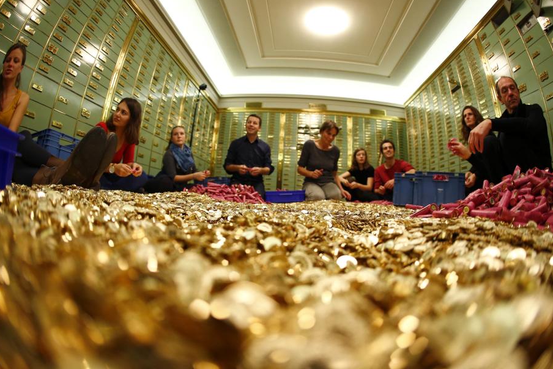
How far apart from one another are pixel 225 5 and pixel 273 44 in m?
1.04

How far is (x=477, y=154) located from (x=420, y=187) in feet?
1.64

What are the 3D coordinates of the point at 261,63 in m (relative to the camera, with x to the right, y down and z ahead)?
(-0.29, -2.31, 4.78)

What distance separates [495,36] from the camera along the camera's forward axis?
10.4ft

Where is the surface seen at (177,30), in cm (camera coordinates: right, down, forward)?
(-151, -234, 380)

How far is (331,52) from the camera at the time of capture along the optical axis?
437cm

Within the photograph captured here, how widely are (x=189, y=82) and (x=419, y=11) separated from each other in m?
3.63

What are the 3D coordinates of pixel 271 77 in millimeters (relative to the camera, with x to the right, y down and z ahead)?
(-99, -2248, 5260)

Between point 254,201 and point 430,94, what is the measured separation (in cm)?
428

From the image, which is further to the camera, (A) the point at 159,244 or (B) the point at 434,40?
(B) the point at 434,40

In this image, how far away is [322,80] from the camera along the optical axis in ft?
17.3

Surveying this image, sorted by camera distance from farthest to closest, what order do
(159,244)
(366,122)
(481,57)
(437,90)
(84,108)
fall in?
1. (366,122)
2. (437,90)
3. (481,57)
4. (84,108)
5. (159,244)

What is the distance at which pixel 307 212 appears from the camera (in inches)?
44.5

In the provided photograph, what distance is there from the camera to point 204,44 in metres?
4.33

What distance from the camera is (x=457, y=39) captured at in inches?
152

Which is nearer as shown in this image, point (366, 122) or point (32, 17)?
point (32, 17)

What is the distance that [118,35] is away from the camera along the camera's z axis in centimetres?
290

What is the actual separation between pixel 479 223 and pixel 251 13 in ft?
13.2

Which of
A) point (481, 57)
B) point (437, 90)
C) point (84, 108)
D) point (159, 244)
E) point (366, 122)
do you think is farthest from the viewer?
point (366, 122)

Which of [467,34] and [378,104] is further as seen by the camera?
[378,104]

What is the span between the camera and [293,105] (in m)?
5.52

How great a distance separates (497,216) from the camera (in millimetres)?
762

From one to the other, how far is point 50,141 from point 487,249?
2.72 m
